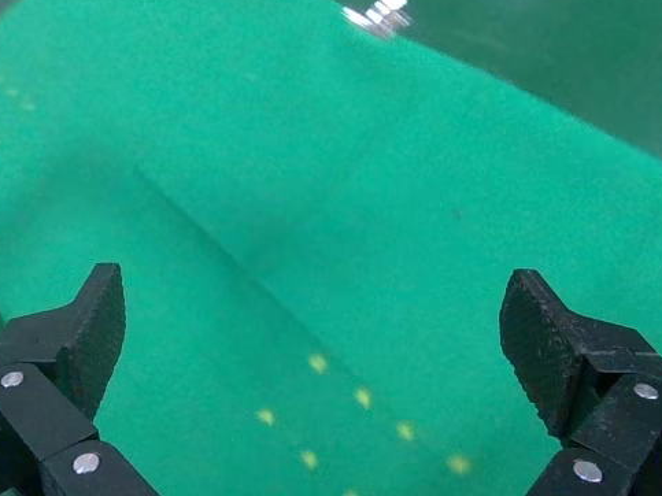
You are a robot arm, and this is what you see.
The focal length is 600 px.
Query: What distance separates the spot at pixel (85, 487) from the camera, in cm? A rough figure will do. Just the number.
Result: 7
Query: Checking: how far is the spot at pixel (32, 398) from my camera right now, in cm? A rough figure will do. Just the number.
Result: 9
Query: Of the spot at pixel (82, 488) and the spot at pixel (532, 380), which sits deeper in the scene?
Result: spot at pixel (532, 380)
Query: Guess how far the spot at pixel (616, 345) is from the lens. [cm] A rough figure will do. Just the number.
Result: 12
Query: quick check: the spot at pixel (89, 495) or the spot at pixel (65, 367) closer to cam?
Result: spot at pixel (89, 495)
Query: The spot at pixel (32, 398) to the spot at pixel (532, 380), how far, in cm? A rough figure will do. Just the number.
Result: 10
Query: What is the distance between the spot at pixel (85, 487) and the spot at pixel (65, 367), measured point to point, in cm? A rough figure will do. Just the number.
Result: 4
